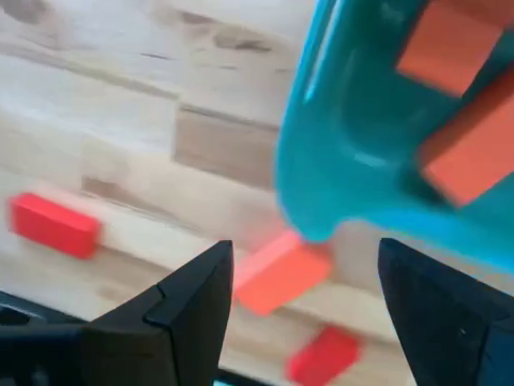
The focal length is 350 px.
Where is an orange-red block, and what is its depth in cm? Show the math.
Position in the image: (277, 272)
Endpoints: (237, 299), (320, 246)
Size in the image = √((320 − 237)² + (299 − 246)²) = 98 px
Actual size ≈ 6.5 cm
Distance from the camera = focal length × actual size ÷ size in the image = 350 × 6.5 ÷ 98 = 23.2 cm
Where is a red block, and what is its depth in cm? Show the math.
Position in the image: (47, 223)
Endpoints: (11, 208), (97, 243)
Size in the image = √((97 − 11)² + (243 − 208)²) = 93 px
Actual size ≈ 6.5 cm
Distance from the camera = focal length × actual size ÷ size in the image = 350 × 6.5 ÷ 93 = 24.5 cm
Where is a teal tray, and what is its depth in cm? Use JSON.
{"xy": [363, 114], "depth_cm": 18.7}
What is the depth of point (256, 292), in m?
0.222
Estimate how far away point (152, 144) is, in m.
0.221
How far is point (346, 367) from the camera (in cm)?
26.1
